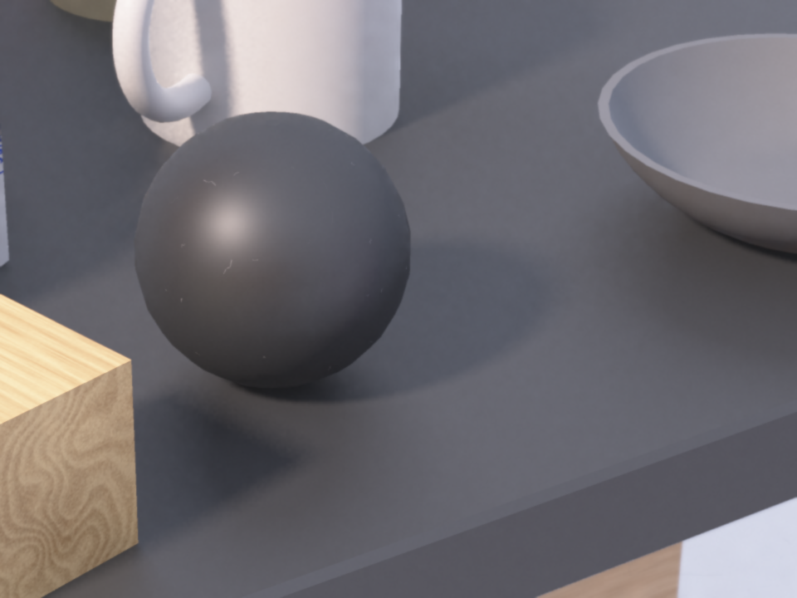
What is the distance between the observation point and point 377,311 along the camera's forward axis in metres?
0.56

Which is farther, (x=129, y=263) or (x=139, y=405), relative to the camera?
(x=129, y=263)

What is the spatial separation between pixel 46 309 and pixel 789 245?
0.643 feet

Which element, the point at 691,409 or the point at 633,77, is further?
the point at 633,77

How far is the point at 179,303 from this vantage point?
1.801ft

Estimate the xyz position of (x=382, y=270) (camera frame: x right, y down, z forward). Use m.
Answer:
(-0.004, -0.007, 0.552)

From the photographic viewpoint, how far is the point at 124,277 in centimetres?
62.9

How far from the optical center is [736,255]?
648mm

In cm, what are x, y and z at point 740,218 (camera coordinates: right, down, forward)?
(9.0, -2.1, 62.1)

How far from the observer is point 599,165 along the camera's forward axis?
0.70m

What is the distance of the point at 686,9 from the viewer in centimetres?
80.9

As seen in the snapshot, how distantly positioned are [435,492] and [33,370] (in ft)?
0.33

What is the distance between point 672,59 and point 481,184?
71 millimetres

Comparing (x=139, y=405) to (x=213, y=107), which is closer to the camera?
(x=139, y=405)

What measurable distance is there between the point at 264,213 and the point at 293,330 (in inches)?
1.10

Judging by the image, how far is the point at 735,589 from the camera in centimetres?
204.7

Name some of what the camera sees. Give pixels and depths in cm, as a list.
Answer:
- ball (272, 249): 53.8 cm

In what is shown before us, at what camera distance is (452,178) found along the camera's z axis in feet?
2.25
